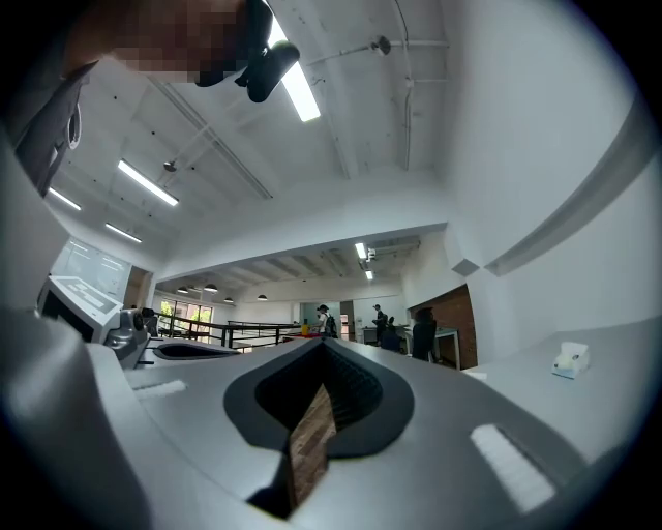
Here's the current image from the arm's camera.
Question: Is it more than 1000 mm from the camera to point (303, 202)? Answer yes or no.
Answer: yes

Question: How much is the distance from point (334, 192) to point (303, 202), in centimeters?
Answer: approximately 58.0 cm

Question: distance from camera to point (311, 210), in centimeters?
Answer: approximately 252.3 cm

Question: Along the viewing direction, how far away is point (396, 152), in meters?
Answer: approximately 2.098 m

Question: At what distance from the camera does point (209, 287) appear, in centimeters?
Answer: approximately 598.7 cm

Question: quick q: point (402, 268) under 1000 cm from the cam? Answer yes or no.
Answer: yes

